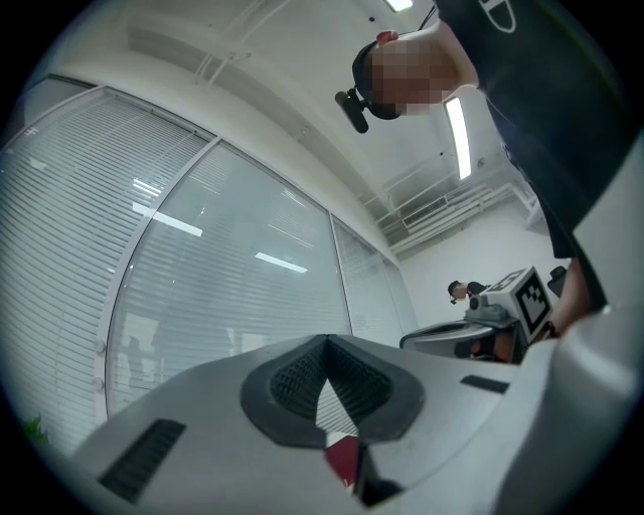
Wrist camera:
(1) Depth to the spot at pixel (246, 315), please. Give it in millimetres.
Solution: Close to 528 millimetres.
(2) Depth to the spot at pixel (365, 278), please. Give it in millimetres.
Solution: Close to 1520 millimetres.
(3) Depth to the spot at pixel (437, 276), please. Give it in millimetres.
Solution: Close to 2751 millimetres.
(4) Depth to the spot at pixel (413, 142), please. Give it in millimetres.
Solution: Close to 1947 millimetres.
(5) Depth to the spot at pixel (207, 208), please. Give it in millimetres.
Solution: Close to 559 millimetres.
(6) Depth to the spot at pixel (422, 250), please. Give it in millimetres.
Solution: Close to 3161 millimetres.
